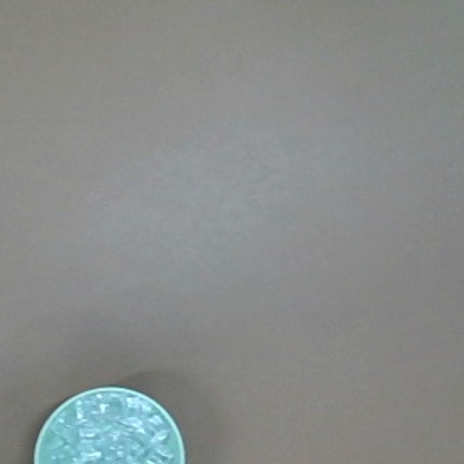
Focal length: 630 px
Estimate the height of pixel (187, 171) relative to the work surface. Its height is 0.0 centimetres.
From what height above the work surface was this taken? The camera is at 60.9 centimetres.
